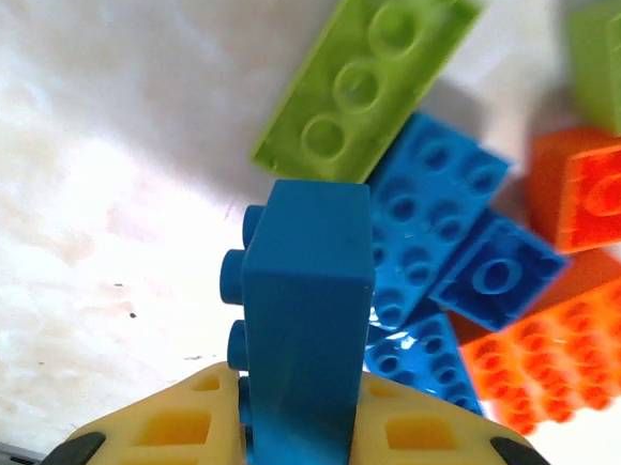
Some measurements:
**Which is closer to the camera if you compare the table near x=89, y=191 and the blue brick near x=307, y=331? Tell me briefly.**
The blue brick, it seems.

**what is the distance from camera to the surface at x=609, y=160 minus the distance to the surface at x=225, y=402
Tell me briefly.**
About 47 mm further away.

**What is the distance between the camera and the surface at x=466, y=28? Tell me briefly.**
106 mm or so.

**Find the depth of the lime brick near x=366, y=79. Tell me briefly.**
About 111 mm from the camera.

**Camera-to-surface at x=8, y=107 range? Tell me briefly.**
The camera is 113 mm from the surface at x=8, y=107.

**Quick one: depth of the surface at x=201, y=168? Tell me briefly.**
Looks like 128 mm.

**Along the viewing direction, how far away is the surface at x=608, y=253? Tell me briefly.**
Around 160 mm.

